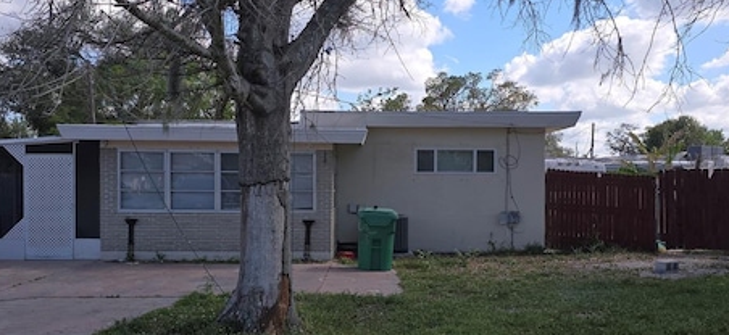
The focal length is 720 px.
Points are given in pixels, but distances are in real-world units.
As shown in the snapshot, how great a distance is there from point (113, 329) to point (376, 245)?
18.8 feet

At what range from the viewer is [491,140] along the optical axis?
50.3 ft

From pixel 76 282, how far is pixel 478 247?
8122mm

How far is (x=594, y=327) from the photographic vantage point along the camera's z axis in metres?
7.18

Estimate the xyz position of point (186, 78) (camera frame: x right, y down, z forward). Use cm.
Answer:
(-169, -85, 684)

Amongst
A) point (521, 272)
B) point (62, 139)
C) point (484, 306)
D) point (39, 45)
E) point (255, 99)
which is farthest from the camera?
point (62, 139)

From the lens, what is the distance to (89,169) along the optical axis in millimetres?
14207

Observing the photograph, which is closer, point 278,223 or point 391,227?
point 278,223

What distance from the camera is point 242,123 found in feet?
22.0

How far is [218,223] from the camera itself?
45.5ft

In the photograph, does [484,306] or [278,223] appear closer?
[278,223]

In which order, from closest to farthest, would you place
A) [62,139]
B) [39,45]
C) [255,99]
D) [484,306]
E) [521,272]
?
1. [39,45]
2. [255,99]
3. [484,306]
4. [521,272]
5. [62,139]

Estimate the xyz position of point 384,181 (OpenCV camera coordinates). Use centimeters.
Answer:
(44, 30, 1539)

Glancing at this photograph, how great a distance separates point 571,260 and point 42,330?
9.69 m

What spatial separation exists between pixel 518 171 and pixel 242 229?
9629mm

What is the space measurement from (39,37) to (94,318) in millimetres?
4164

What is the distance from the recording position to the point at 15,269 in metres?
12.6

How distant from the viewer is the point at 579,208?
1564cm

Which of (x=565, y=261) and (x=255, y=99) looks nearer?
(x=255, y=99)

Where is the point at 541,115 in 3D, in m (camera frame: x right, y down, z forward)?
(3.64, -1.08, 14.77)

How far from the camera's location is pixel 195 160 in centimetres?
1402

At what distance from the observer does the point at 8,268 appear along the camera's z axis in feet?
42.0

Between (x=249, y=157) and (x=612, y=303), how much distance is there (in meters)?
4.76
